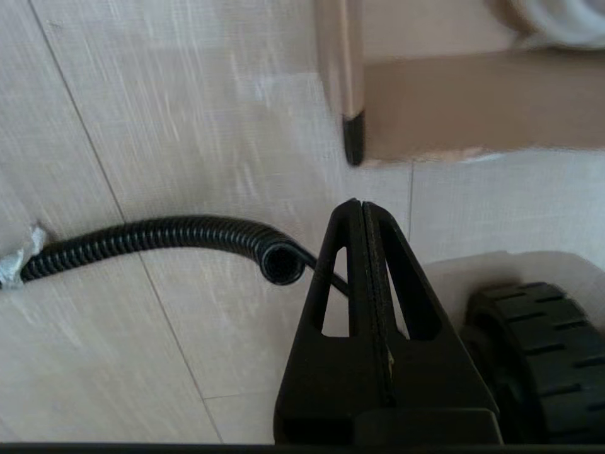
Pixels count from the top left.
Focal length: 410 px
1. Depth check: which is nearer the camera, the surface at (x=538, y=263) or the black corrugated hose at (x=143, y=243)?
The black corrugated hose at (x=143, y=243)
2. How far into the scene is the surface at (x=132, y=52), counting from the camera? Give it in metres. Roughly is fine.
0.23 m
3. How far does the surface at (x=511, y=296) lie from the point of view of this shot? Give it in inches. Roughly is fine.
12 in
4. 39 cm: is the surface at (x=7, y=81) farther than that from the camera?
No
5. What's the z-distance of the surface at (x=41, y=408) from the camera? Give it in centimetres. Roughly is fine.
41 cm
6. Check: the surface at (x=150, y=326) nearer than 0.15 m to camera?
No
